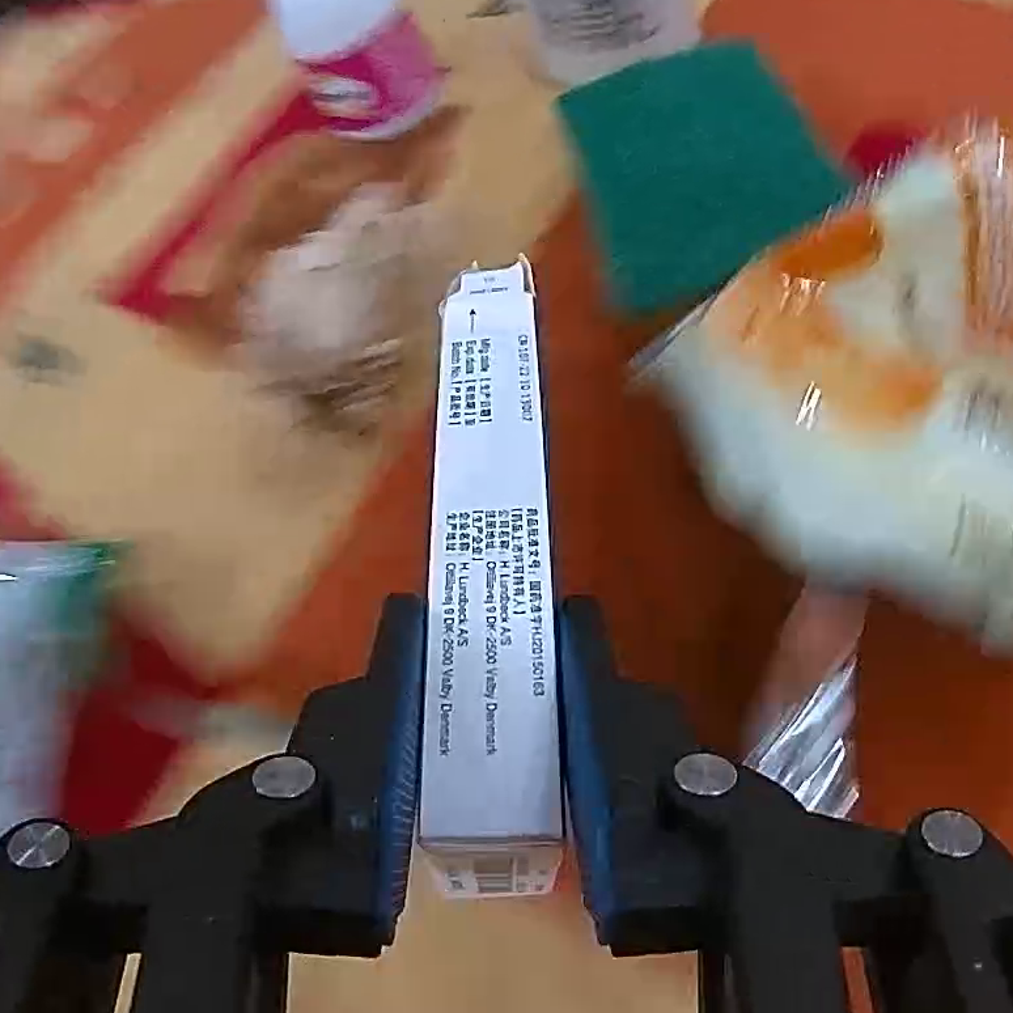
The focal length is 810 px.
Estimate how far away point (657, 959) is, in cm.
12.6
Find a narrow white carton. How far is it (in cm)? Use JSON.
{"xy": [487, 537], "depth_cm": 12.1}
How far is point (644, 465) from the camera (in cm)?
18.6
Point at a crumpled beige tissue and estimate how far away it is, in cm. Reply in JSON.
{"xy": [323, 314], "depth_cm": 20.1}
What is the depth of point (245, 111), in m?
0.370
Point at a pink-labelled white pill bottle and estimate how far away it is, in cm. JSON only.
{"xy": [343, 13], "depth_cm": 26.8}
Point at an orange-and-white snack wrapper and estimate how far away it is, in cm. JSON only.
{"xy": [965, 406], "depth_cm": 10.7}
